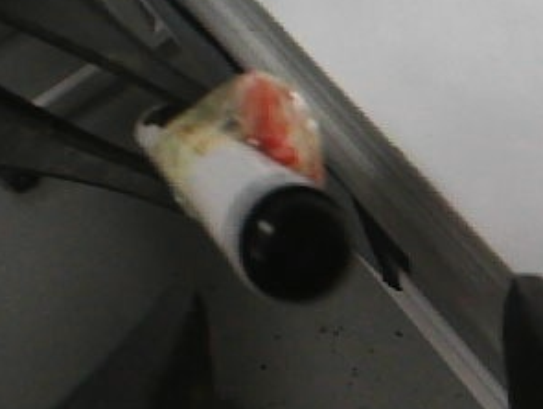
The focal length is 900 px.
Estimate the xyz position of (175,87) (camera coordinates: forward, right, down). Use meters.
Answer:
(0.188, -0.020, -0.024)

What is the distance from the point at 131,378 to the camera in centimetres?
9.1

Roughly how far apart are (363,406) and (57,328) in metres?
0.342

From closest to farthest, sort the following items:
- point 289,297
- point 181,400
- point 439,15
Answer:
point 181,400, point 289,297, point 439,15

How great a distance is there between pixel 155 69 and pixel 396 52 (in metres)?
0.079

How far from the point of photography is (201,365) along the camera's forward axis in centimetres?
10.9

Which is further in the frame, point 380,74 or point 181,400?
point 380,74

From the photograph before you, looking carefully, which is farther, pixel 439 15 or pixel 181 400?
pixel 439 15

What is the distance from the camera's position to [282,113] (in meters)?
0.152

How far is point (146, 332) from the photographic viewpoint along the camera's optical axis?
0.103m

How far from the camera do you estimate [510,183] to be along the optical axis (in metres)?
0.222

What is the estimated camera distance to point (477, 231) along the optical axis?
0.233 m

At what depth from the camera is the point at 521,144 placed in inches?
8.56

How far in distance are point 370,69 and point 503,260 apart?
0.064 m

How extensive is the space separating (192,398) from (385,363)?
91.0cm

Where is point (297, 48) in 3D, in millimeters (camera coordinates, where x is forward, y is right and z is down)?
(269, 8, -47)

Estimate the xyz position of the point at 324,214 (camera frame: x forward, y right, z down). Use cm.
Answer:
(11.9, 0.7, 0.1)

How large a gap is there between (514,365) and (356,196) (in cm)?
15.8

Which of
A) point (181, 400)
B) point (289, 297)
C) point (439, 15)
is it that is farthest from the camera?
point (439, 15)

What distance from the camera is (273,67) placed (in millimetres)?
276

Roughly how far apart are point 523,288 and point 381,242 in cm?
15.4

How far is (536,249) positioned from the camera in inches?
8.69
